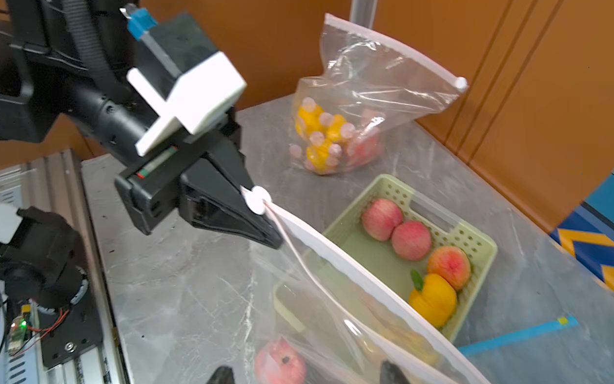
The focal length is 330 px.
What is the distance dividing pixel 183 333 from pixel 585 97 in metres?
0.700

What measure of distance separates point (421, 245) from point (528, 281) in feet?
0.660

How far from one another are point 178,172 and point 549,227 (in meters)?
0.705

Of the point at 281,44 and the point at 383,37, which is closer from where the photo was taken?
the point at 383,37

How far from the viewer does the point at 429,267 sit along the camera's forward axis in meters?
0.518

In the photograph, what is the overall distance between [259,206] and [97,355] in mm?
393

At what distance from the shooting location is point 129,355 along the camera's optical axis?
1.469 feet

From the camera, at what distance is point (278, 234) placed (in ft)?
0.750

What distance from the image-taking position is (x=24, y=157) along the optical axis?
2.113ft

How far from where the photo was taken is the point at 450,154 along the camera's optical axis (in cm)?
74.1

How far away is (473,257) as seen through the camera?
52.7 cm

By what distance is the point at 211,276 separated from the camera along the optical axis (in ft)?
1.724

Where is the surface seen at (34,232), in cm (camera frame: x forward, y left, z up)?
(40.1, 33.3, -4.7)

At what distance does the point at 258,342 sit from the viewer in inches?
18.35

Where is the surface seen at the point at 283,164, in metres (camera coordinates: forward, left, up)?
(0.685, 0.049, 0.053)

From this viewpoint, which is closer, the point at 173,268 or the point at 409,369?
the point at 409,369

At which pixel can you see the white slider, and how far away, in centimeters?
(255, 200), 22.1 centimeters

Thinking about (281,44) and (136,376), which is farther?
(281,44)

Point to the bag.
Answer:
(407, 340)
